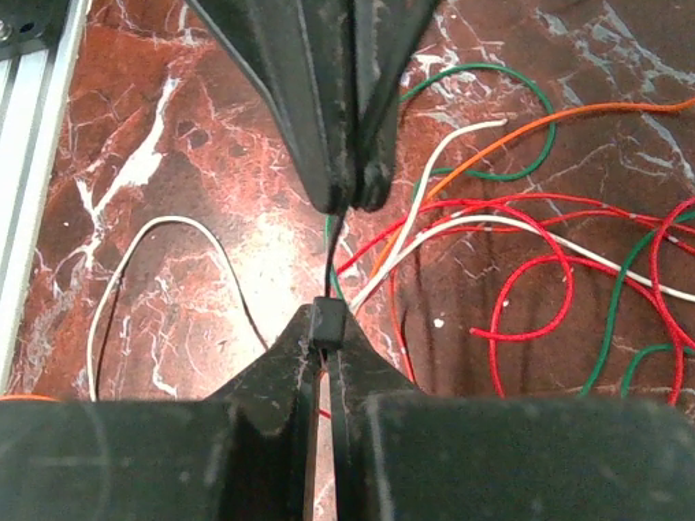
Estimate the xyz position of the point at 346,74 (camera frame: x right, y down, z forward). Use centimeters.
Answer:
(0.0, -2.8, 8.1)

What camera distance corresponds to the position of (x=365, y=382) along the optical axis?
90mm

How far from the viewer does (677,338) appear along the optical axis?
0.173m

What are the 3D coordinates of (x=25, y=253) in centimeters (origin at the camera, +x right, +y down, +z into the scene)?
(-16.7, -0.4, 27.1)

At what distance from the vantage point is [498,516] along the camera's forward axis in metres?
0.030

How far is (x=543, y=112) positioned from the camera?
21.1cm

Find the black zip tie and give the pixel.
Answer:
(327, 319)

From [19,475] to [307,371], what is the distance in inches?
2.60

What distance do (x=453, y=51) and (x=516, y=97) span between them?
1.46 inches

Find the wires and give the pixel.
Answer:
(542, 233)

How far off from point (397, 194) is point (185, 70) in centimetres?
14.2

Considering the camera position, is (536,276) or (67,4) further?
(67,4)

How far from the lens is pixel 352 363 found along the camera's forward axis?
99 mm

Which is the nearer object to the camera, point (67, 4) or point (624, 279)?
point (624, 279)

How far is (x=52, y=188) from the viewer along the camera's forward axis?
0.281 m

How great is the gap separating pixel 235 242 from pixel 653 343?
16.3 centimetres

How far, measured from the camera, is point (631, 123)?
0.655ft

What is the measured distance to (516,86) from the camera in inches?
8.59

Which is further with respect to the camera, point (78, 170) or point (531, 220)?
point (78, 170)
